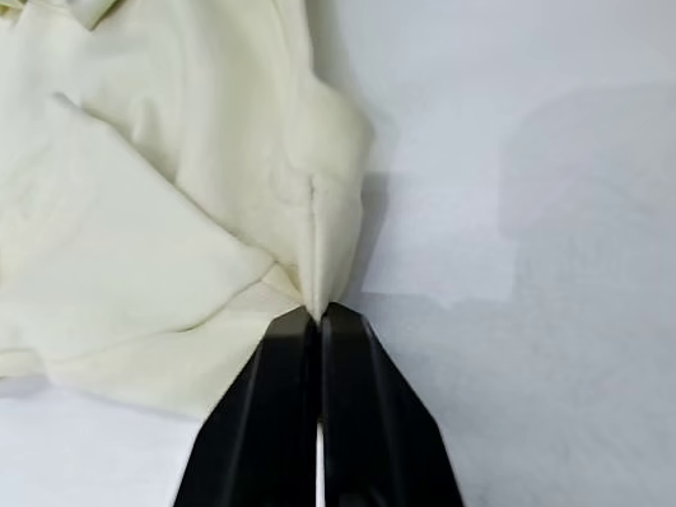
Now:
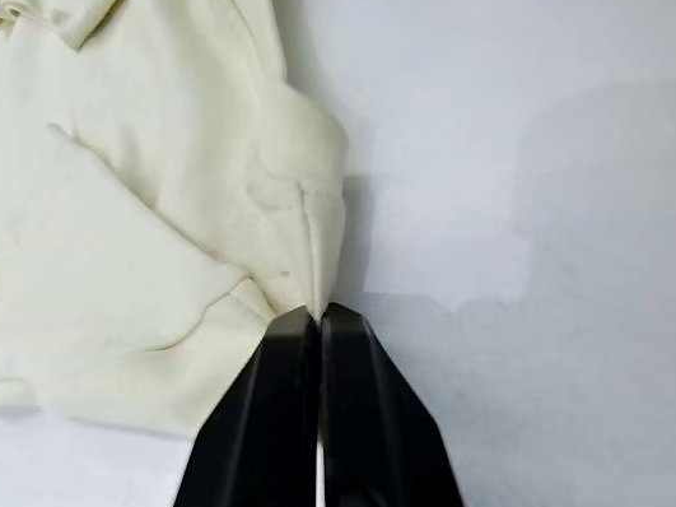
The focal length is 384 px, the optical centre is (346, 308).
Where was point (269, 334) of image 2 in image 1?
on the gripper
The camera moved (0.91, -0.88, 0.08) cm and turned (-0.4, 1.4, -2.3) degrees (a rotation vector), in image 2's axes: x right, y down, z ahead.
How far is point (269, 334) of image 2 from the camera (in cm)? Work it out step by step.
In image 1: it moves with the camera, so can't triangulate
Depth by eye: about 7.5 cm
